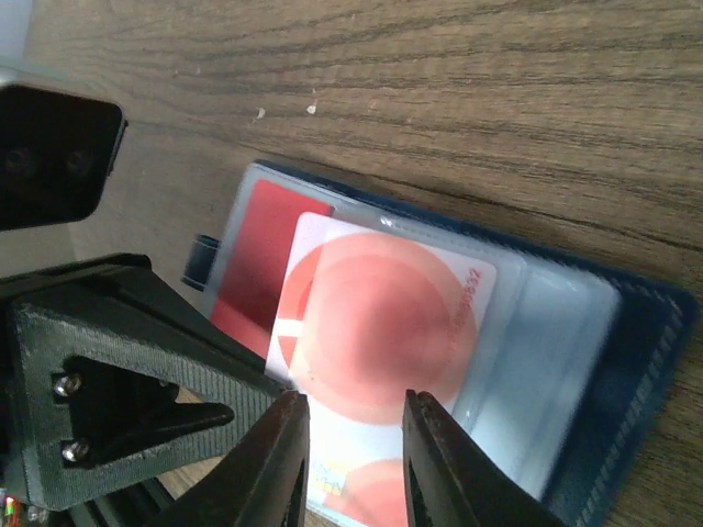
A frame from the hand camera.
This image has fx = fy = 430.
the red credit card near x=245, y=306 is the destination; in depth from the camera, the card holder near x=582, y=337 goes farther
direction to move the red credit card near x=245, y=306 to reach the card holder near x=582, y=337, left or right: right
